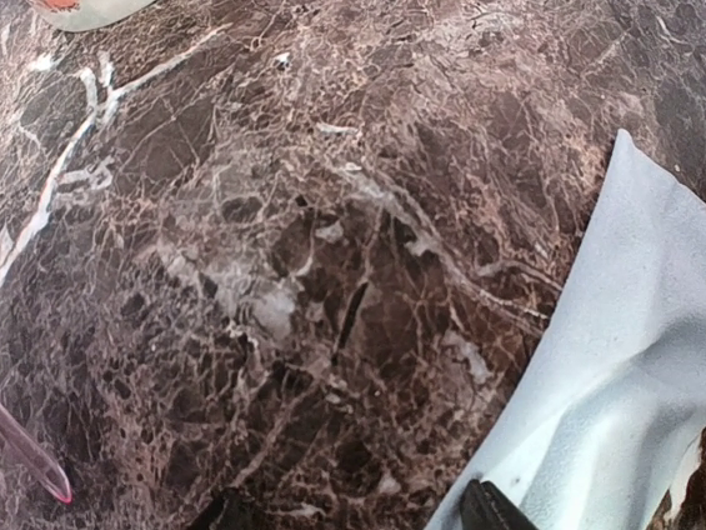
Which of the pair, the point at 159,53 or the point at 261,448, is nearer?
the point at 261,448

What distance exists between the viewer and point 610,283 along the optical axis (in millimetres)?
107

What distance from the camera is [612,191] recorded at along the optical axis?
0.113 metres

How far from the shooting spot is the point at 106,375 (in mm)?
100

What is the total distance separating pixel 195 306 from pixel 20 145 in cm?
9.4

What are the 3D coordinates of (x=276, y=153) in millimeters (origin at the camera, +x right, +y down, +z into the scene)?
(-21, -31, 115)

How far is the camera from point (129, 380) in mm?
100

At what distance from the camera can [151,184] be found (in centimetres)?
11.3

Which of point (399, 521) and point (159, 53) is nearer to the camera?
point (399, 521)

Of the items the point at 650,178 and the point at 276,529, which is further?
the point at 650,178

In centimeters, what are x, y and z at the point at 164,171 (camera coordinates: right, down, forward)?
(-5.4, -2.7, 11.3)

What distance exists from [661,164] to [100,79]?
0.637 feet

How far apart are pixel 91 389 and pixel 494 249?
0.380 ft

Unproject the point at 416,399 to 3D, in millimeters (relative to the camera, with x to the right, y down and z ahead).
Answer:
(16, 33, 101)

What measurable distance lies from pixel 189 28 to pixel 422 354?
130 millimetres

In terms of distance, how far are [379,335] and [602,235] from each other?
0.071m

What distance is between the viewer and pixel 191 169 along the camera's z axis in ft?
0.373

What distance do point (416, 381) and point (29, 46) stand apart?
0.636 ft

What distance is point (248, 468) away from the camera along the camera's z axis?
9.6cm

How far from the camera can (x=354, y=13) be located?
0.127 meters

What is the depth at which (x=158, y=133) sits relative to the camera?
4.58 inches
